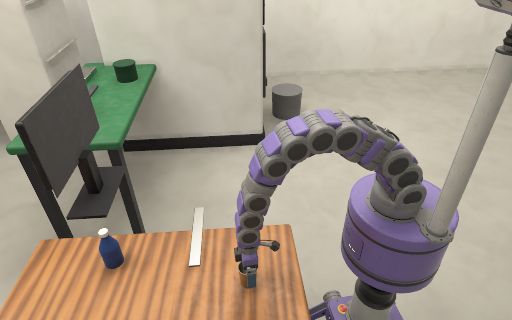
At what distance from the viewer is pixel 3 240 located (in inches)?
96.87

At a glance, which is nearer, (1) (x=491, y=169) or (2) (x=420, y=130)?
(1) (x=491, y=169)

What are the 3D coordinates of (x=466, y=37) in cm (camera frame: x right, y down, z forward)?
(294.7, -171.5, 481.3)

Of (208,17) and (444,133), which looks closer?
(208,17)

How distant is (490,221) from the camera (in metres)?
2.549

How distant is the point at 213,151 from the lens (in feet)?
11.035

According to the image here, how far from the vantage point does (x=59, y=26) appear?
131.75 inches

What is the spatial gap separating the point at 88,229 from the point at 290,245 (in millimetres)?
1807

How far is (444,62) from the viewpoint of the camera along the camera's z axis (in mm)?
5003

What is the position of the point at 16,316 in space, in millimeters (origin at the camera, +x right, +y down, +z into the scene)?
(-797, 521, 1144)

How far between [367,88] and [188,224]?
3.139 m

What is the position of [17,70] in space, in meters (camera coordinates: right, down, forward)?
(-2.111, -0.792, 3.042)

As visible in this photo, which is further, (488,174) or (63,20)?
(63,20)

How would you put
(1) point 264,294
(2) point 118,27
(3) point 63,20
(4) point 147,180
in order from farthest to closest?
(3) point 63,20, (4) point 147,180, (2) point 118,27, (1) point 264,294

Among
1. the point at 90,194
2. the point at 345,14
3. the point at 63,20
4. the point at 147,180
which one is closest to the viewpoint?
the point at 90,194

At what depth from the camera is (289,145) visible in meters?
0.850

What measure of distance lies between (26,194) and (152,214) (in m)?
1.145

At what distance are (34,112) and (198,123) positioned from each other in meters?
2.100

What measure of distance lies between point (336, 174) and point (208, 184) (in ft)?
3.692

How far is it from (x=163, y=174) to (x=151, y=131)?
49.2 cm

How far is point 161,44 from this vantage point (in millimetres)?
2835

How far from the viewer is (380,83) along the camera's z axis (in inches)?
183.92

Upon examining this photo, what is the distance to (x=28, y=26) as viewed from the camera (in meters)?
2.847
